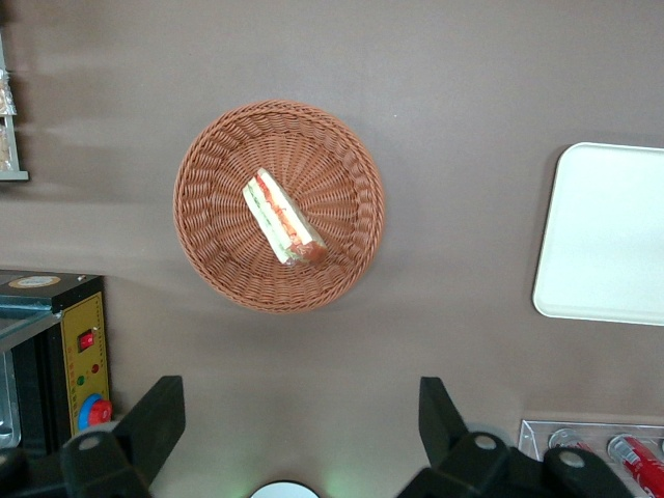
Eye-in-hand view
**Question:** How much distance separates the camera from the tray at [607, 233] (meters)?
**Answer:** The depth is 0.606 m.

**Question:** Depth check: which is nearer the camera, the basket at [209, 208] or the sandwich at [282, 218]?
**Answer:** That's the sandwich.

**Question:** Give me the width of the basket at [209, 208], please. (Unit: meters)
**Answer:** 0.292 m

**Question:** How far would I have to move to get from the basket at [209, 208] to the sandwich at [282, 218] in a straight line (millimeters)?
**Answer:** Just about 149 mm.

